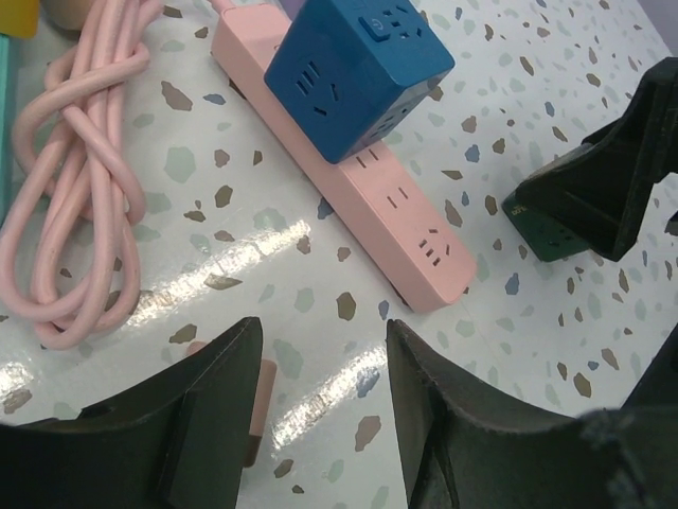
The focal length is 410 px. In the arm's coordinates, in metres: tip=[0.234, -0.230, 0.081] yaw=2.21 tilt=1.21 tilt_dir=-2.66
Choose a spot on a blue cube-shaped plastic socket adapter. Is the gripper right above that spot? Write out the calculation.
Blue cube-shaped plastic socket adapter: pixel (354, 64)
Where the gripper would land: (274, 348)
Gap right in the picture ≈ 0.010 m
Gap up in the picture ≈ 0.115 m
Picture right, in the arm's axes = (cos(yaw), sin(yaw)) = (cos(2.21), sin(2.21)) = (-0.597, 0.803)
Picture up, in the arm's axes = (-sin(yaw), cos(yaw)) = (-0.803, -0.597)
Move = gap right × picture right + gap up × picture up = 0.010 × (-0.597, 0.803) + 0.115 × (-0.803, -0.597) = (-0.098, -0.061) m
Goal = tip + move = (0.234, -0.230) + (-0.098, -0.061) = (0.136, -0.291) m
Distance to move = √((-0.098)² + (-0.061)²) = 0.115 m
Lined up (within 0.02 m)? 0.115 ≥ 0.02, so no
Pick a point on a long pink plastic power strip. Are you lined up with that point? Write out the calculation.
Long pink plastic power strip: pixel (375, 196)
Where the gripper would land: (274, 348)
Gap right in the picture ≈ 0.045 m
Gap up in the picture ≈ 0.080 m
Picture right, in the arm's axes = (cos(yaw), sin(yaw)) = (cos(2.21), sin(2.21)) = (-0.597, 0.803)
Picture up, in the arm's axes = (-sin(yaw), cos(yaw)) = (-0.803, -0.597)
Move = gap right × picture right + gap up × picture up = 0.045 × (-0.597, 0.803) + 0.080 × (-0.803, -0.597) = (-0.091, -0.012) m
Goal = tip + move = (0.234, -0.230) + (-0.091, -0.012) = (0.143, -0.242) m
Distance to move = √((-0.091)² + (-0.012)²) = 0.092 m
Lined up (within 0.02 m)? 0.092 ≥ 0.02, so no
